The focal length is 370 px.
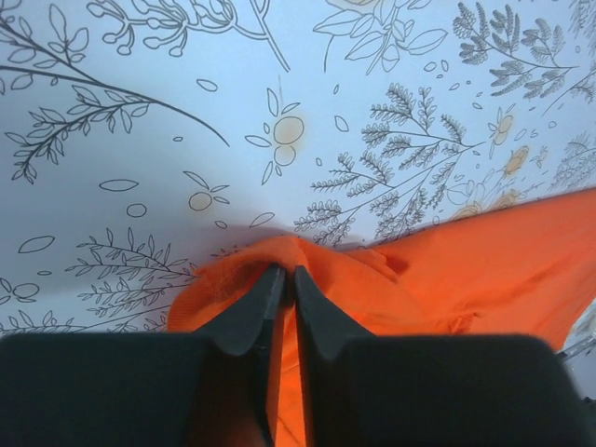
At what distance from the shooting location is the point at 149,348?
32 millimetres

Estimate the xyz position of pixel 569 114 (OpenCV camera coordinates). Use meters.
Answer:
(0.177, -0.072, 0.229)

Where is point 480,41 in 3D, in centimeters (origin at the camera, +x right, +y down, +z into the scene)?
(8.4, -8.2, 15.9)

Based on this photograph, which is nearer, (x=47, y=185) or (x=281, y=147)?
(x=47, y=185)

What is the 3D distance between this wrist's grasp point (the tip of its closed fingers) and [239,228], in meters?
0.026

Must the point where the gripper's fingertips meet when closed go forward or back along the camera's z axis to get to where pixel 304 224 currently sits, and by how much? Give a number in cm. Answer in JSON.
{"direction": "forward", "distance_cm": 1.9}

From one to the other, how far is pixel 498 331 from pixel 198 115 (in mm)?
352

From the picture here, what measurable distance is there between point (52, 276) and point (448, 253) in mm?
213

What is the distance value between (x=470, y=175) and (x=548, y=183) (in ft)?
0.335

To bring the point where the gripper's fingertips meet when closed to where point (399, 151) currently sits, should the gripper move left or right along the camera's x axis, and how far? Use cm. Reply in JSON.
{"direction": "right", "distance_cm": 5.3}

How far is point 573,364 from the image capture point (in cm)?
79.7

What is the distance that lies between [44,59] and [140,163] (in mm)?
37

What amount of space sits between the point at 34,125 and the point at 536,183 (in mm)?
294

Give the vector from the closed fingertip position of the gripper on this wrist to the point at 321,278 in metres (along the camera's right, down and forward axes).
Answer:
(0.016, 0.007, 0.025)

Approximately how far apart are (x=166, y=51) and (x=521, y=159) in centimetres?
22.3

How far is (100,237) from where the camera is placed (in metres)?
0.125

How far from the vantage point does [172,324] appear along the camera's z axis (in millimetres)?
154

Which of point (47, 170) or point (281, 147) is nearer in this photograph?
point (47, 170)

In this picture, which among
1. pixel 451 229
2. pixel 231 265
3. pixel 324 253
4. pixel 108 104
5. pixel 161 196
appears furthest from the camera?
pixel 451 229

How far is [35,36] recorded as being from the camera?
0.089 m

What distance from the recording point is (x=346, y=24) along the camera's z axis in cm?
12.6

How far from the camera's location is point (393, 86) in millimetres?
150

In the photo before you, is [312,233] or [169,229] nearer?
[169,229]

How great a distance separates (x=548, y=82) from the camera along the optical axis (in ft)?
0.659

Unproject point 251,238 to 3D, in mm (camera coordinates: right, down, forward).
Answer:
(-17, 5, 158)

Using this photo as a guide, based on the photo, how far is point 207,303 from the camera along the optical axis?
0.492ft

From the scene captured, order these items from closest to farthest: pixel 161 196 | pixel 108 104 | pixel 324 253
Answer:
pixel 108 104
pixel 161 196
pixel 324 253
